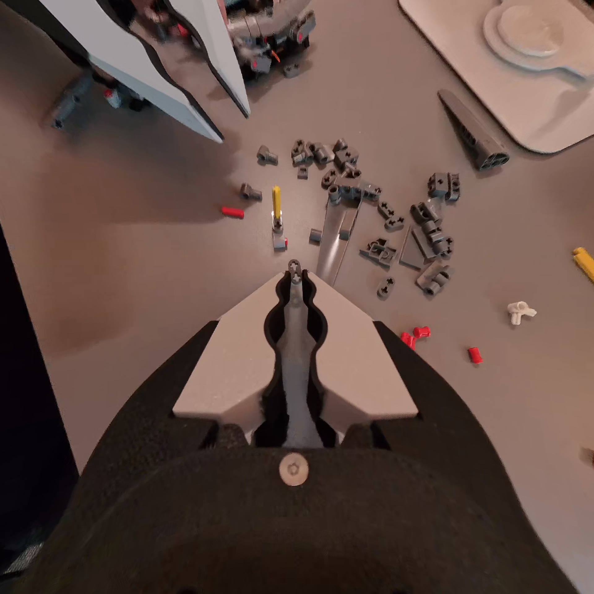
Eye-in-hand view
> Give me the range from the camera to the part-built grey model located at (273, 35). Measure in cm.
The z-distance from the camera to the part-built grey model located at (273, 35) is 20.5 cm.
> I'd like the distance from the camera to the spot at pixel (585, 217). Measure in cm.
The spot at pixel (585, 217) has a depth from the camera of 19.8 cm.
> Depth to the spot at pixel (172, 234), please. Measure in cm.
The spot at pixel (172, 234) appears at a camera distance of 17.6 cm.
